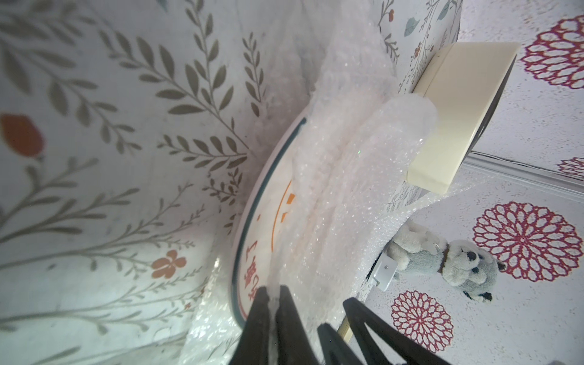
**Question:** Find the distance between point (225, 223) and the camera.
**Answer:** 10.3 centimeters

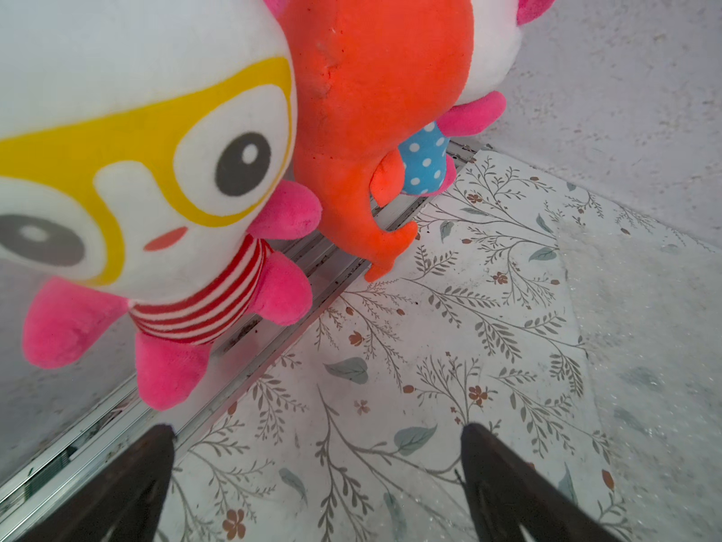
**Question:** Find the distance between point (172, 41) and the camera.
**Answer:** 6.8 centimeters

